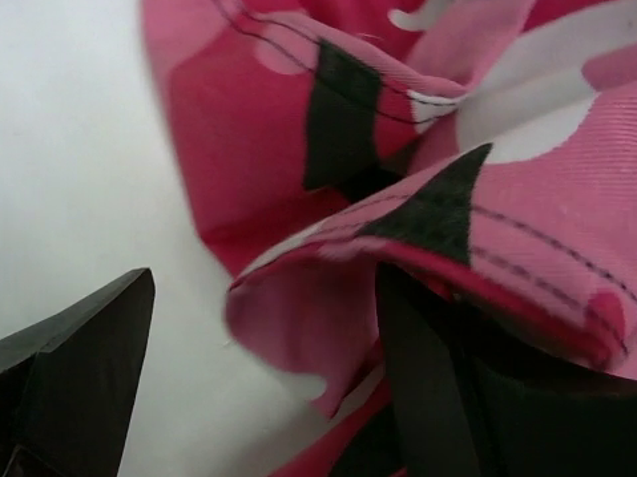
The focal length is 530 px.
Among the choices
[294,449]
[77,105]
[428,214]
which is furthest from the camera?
[77,105]

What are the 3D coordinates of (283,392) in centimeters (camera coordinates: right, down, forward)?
(-1.3, 5.7, 19.7)

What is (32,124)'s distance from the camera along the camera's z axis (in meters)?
0.223

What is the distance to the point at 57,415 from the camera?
0.282 feet

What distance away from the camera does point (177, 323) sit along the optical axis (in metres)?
0.206

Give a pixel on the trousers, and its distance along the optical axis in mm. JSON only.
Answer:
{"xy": [492, 156], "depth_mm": 105}

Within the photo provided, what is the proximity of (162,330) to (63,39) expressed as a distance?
0.452ft

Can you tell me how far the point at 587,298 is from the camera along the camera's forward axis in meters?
0.092

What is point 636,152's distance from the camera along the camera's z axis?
101 mm

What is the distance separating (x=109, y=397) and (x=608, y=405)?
97 millimetres

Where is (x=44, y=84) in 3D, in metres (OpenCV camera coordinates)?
(-0.123, -0.069, 0.224)

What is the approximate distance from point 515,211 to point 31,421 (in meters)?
0.087

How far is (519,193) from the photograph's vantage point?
98mm

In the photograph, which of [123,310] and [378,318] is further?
[378,318]

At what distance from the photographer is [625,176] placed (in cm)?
10.0

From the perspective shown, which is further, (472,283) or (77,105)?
(77,105)

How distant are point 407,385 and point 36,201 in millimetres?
182

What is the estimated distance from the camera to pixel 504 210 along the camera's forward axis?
9.7 cm
